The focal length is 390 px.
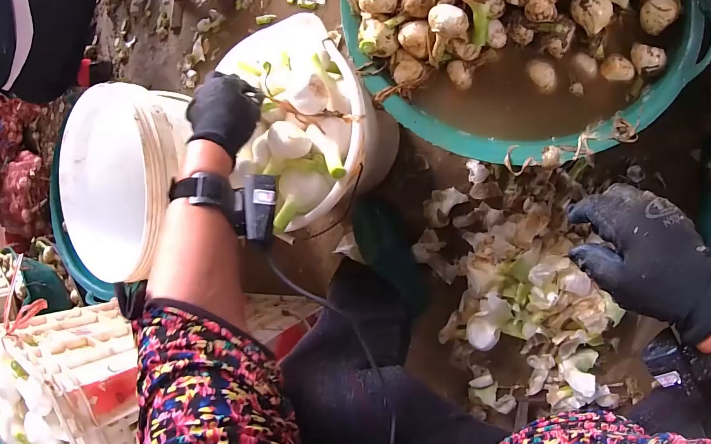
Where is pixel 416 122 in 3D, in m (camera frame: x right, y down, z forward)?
(0.081, -0.133, 0.509)

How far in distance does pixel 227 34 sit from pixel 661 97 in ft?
2.95

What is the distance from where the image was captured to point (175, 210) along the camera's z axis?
12.96 inches

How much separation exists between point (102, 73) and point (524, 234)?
114.8 centimetres

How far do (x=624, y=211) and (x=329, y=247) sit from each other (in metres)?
0.62

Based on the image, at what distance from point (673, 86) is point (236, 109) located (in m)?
0.55

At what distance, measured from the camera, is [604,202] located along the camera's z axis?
0.24 metres

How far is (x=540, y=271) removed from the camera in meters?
0.56

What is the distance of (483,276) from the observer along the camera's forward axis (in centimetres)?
63.2

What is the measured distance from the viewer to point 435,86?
52.2cm

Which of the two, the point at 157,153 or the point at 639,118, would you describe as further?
the point at 157,153

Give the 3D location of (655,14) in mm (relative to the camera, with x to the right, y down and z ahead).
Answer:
(393, -261, 344)

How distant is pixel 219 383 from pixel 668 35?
2.178ft

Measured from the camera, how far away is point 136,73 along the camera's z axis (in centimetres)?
99.4

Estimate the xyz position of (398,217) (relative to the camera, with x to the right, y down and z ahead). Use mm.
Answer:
(77, -7, 702)

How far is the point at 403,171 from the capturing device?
703 mm

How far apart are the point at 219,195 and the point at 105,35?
1201mm

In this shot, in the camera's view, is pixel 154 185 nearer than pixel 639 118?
No

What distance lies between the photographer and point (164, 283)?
281mm

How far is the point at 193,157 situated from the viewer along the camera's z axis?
1.175ft
